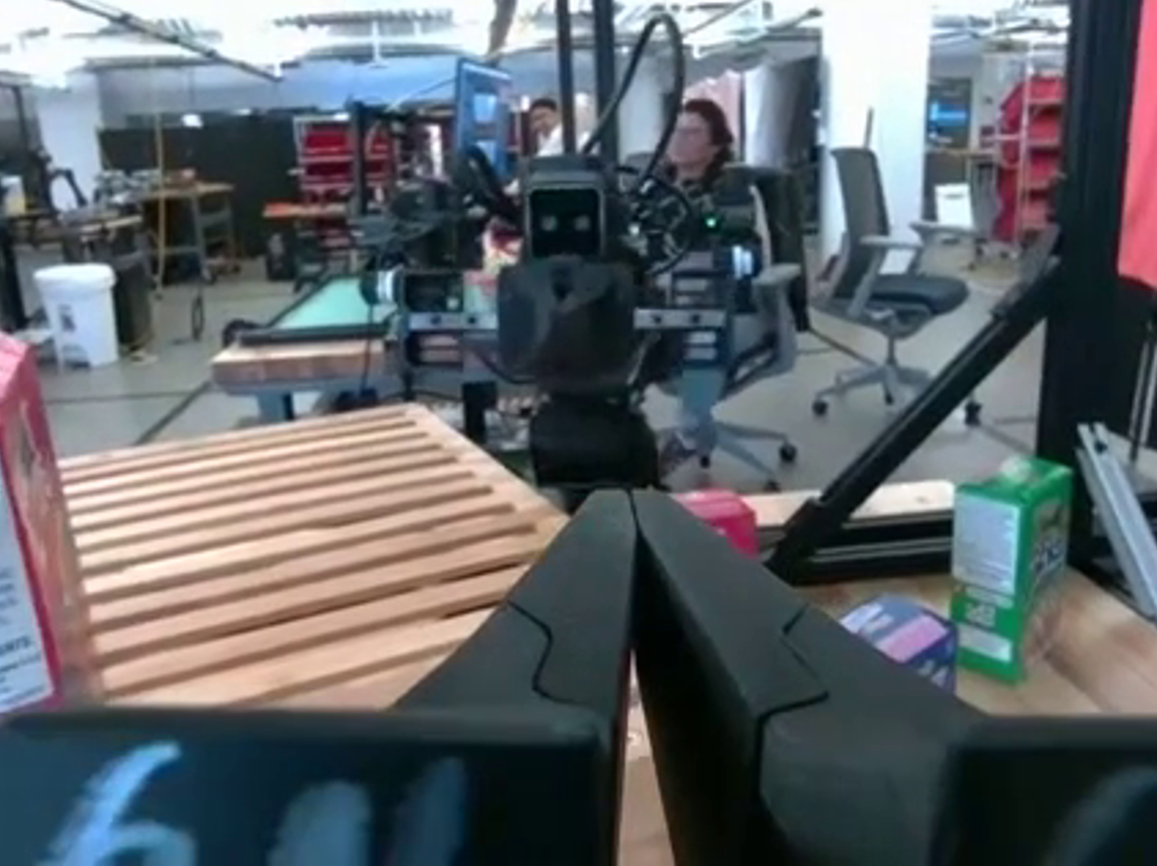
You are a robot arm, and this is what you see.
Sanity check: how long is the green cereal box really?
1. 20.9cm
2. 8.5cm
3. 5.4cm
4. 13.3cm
4.
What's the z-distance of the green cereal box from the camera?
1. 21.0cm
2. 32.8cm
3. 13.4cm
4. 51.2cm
4.
